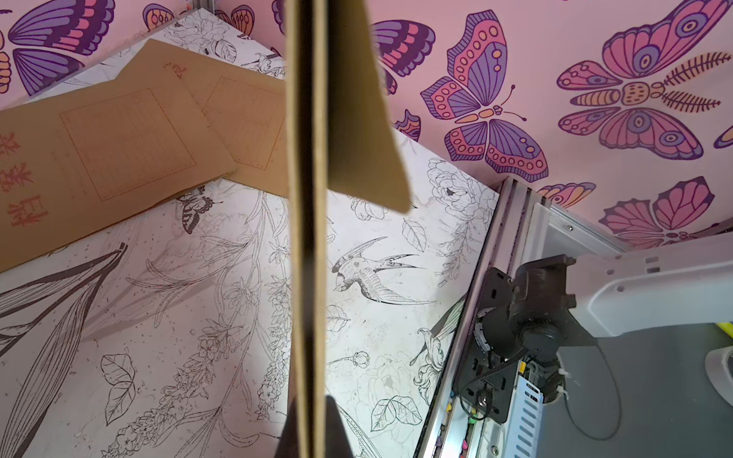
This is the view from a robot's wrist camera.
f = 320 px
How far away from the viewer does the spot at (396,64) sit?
about 23.6 inches
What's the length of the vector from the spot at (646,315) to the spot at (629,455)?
about 10.6 inches
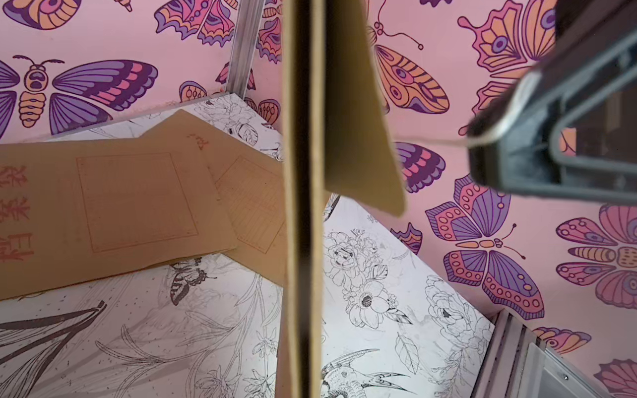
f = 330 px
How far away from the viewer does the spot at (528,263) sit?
about 22.3 inches
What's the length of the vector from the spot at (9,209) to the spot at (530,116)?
about 21.6 inches
